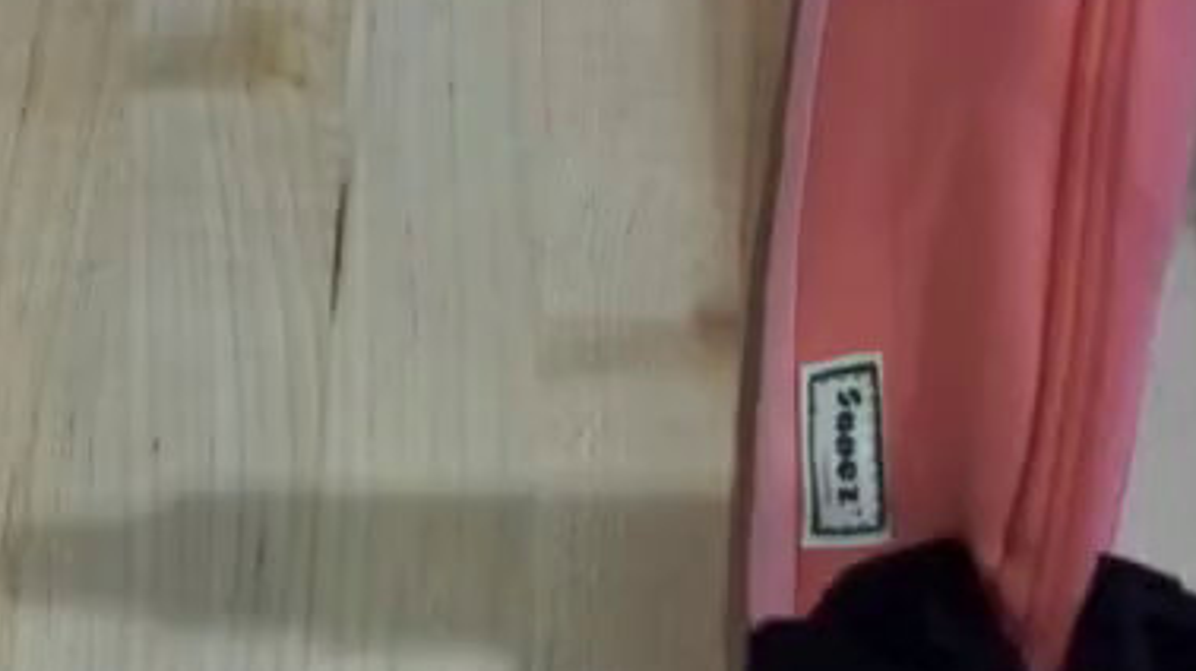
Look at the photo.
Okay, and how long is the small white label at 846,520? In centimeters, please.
3.4 cm
